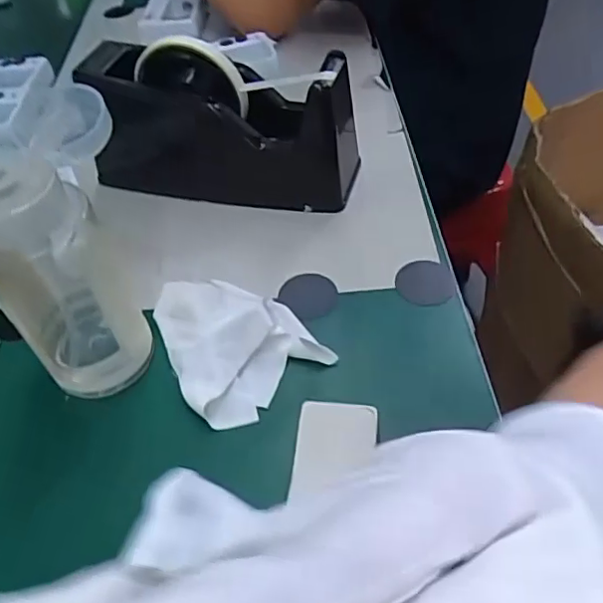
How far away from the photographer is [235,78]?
1.323ft

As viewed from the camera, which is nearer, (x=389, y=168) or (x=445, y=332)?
(x=445, y=332)

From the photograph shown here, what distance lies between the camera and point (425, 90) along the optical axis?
0.591 m

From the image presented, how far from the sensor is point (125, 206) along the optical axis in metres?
0.467

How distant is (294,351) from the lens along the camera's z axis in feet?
1.134

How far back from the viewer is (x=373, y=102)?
520 millimetres

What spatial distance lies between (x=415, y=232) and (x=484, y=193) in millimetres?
390

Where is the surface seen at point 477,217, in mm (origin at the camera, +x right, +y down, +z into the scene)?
(247, -118, 819)

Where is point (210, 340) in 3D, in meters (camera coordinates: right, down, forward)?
(-0.053, 0.023, 0.342)

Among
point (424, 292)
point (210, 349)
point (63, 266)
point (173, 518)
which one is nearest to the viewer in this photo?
point (173, 518)

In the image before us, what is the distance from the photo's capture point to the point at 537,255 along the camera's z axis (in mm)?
809

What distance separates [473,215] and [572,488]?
28.69 inches

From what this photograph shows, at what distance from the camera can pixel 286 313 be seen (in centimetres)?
36.2

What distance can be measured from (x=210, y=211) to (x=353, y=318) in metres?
0.157

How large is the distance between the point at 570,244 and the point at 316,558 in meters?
0.537

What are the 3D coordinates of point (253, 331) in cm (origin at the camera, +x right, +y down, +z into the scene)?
(-2.8, 1.8, 34.1)

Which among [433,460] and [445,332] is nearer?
[433,460]

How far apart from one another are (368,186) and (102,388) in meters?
0.245

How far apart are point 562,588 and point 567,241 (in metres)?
0.511

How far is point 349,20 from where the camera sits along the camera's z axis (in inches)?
25.35

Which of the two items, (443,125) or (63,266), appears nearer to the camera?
(63,266)

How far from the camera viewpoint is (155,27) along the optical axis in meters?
0.625

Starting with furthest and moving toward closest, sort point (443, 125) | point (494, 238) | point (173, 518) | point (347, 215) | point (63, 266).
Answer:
point (494, 238)
point (443, 125)
point (347, 215)
point (63, 266)
point (173, 518)
